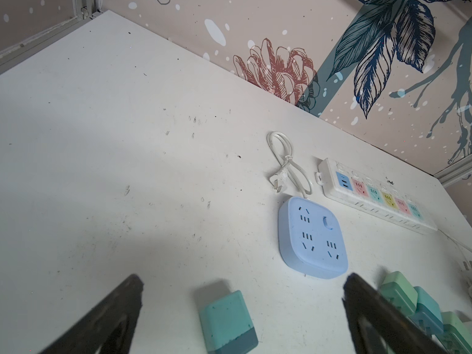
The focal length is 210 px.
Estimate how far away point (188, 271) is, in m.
0.221
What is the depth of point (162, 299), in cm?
19.7
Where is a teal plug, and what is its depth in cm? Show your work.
Pixel: (225, 320)
Edges: (204, 335), (250, 318)
Apparent span = sqrt((250 - 204)^2 + (335 - 318)^2) = 49 px
Real span ≈ 4.4 cm
Distance from the camera = focal length * real span / apparent span = 210 * 4.4 / 49 = 18.9 cm
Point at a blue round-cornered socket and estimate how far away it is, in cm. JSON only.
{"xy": [309, 230], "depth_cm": 29.1}
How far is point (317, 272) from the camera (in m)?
0.273
